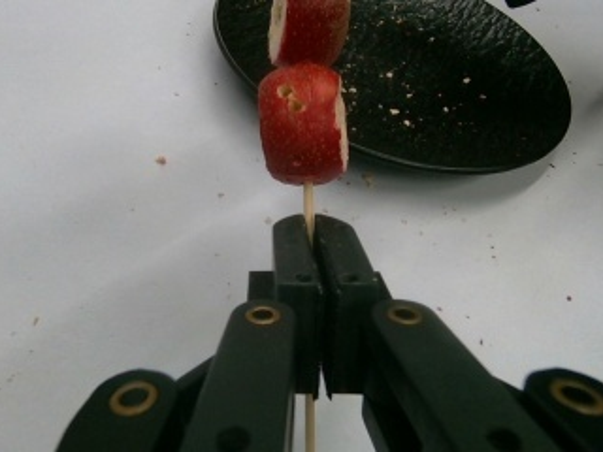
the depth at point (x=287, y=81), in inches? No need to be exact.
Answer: 4 in.
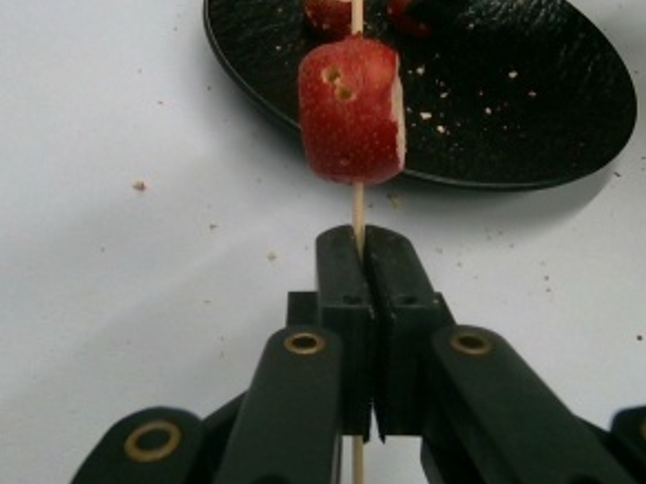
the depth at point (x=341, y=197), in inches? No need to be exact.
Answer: 7 in.
